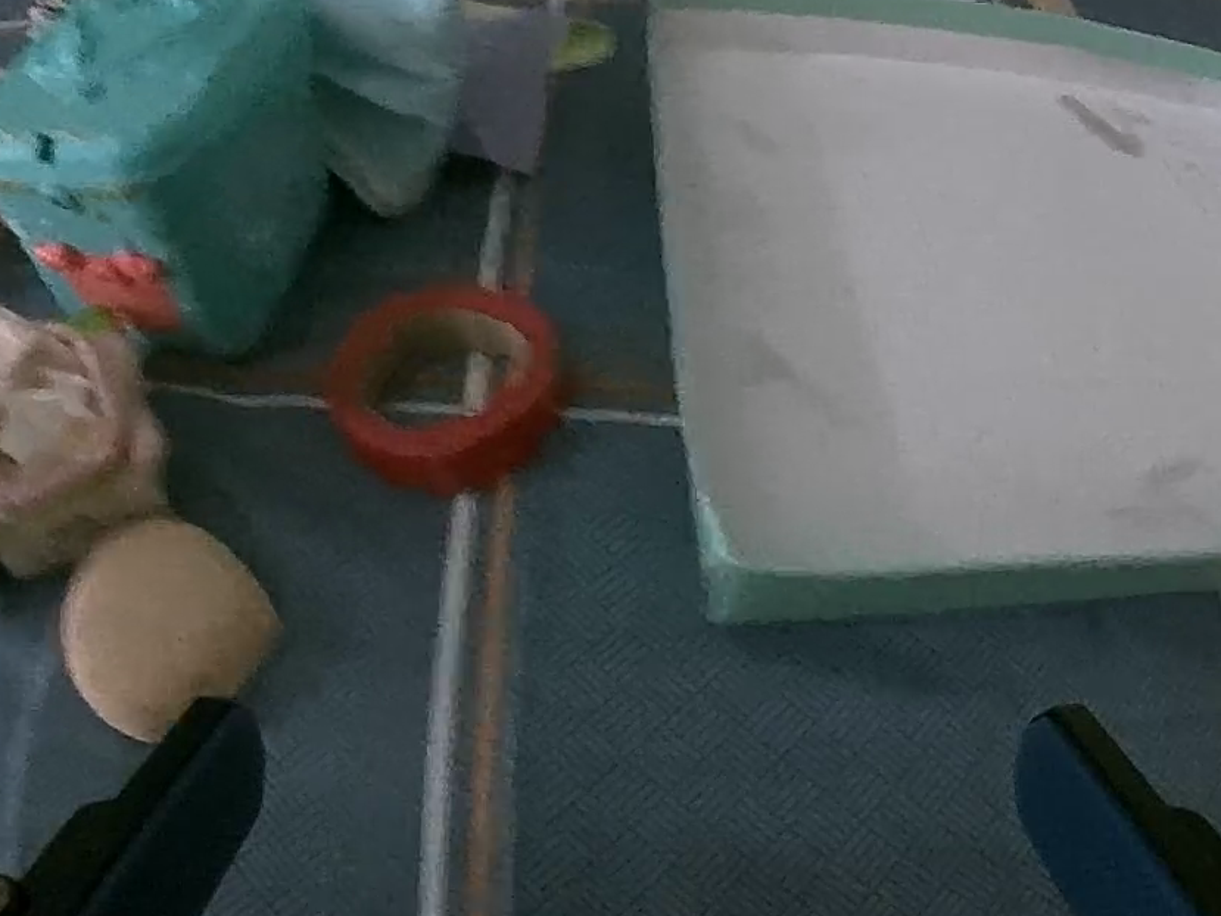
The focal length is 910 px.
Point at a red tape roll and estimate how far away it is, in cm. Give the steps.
Pixel: (470, 449)
Edge pixels: (333, 421), (557, 358)
Size in pixels = sqrt((557 - 333)**2 + (421 - 358)**2) = 233 px
Real size ~ 5.6 cm
Distance = focal length * real size / size in pixels = 910 * 5.6 / 233 = 21.9 cm
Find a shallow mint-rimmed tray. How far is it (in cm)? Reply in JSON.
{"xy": [1036, 304], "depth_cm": 25.3}
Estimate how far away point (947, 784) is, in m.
0.177
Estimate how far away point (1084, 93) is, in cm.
32.2
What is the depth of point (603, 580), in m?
0.203
